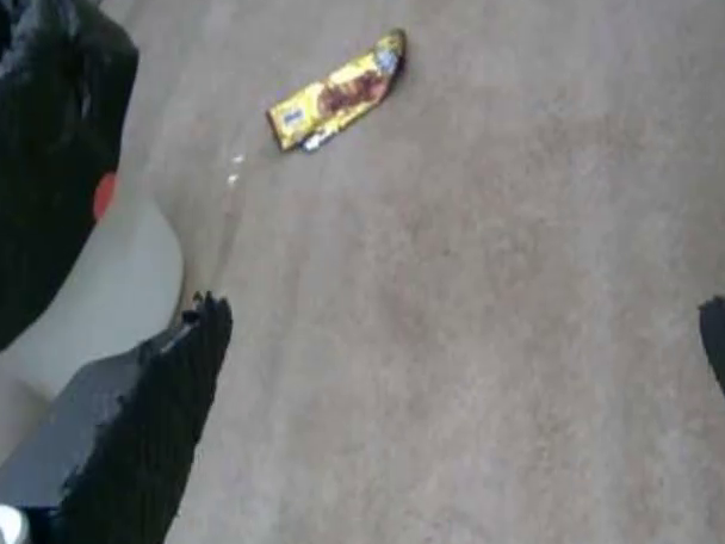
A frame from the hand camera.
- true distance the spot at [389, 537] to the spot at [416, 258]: 228 millimetres.
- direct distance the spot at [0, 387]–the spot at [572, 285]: 696 millimetres.
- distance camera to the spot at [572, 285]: 527 millimetres.
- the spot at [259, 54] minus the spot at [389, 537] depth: 464 millimetres.
